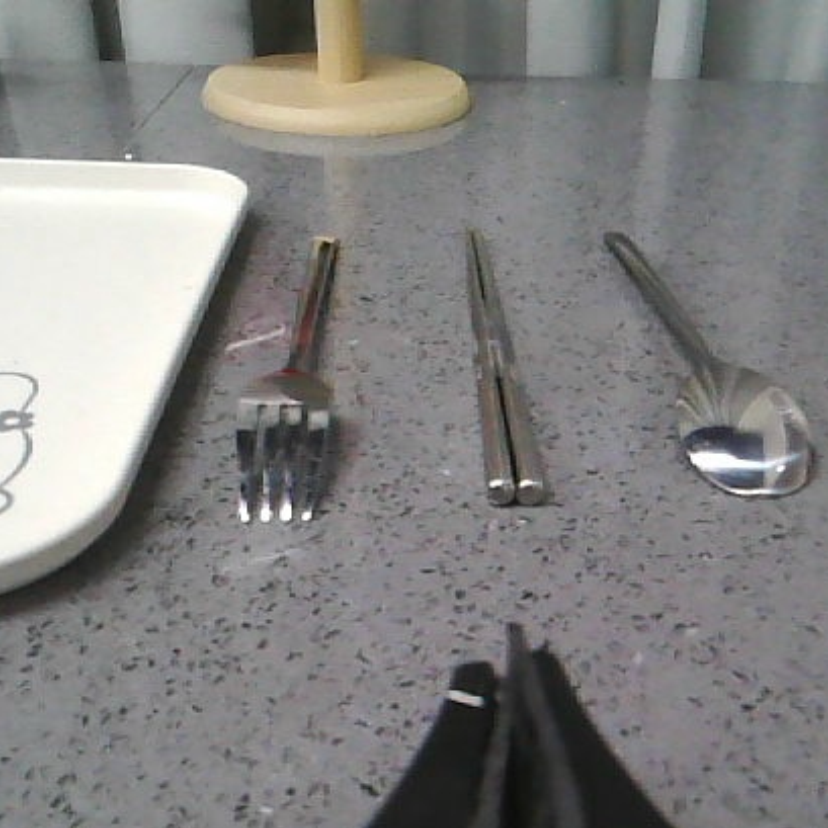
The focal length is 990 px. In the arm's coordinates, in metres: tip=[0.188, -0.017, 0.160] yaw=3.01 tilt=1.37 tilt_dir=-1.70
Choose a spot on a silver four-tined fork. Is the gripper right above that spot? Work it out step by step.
Silver four-tined fork: at (292, 395)
Where the gripper would land: below the picture
Offset right in the picture ≈ -0.057 m
Offset up in the picture ≈ 0.146 m
Picture right, in the arm's axes = (cos(yaw), sin(yaw)) = (cos(3.01), sin(3.01)) = (-0.991, 0.131)
Picture up, in the arm's axes = (-sin(yaw), cos(yaw)) = (-0.131, -0.991)
Move = offset right × picture right + offset up × picture up = -0.057 × (-0.991, 0.131) + 0.146 × (-0.131, -0.991) = (0.037, -0.152) m
Target = tip + move = (0.188, -0.017) + (0.037, -0.152) = (0.225, -0.169) m
Length of the move = √(0.037² + (-0.152)²) = 0.156 m
Lined up (within 0.02 m)? 0.156 ≥ 0.02, so no
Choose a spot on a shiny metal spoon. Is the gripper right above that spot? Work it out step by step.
Shiny metal spoon: at (713, 373)
Where the gripper would land: below the picture
Offset right in the picture ≈ 0.059 m
Offset up in the picture ≈ 0.178 m
Picture right, in the arm's axes = (cos(yaw), sin(yaw)) = (cos(3.01), sin(3.01)) = (-0.991, 0.131)
Picture up, in the arm's axes = (-sin(yaw), cos(yaw)) = (-0.131, -0.991)
Move = offset right × picture right + offset up × picture up = 0.059 × (-0.991, 0.131) + 0.178 × (-0.131, -0.991) = (-0.082, -0.169) m
Target = tip + move = (0.188, -0.017) + (-0.082, -0.169) = (0.106, -0.186) m
Length of the move = √((-0.082)² + (-0.169)²) = 0.188 m
Lined up (within 0.02 m)? 0.188 ≥ 0.02, so no
